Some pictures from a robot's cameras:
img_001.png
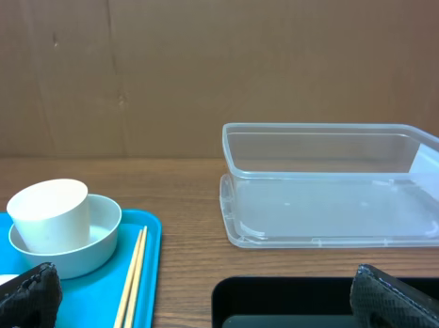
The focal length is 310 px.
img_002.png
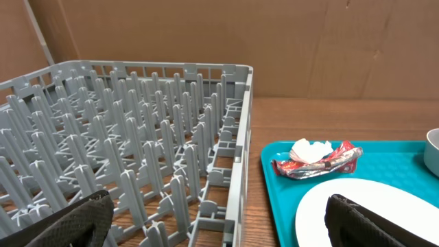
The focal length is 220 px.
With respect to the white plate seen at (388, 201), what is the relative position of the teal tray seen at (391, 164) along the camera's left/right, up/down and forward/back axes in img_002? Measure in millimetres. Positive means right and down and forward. +70, -31, +84
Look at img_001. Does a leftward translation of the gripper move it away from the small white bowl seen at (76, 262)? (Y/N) N
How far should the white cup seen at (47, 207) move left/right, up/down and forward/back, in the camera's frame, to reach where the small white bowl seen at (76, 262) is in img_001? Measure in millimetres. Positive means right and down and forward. +27, +59, +7
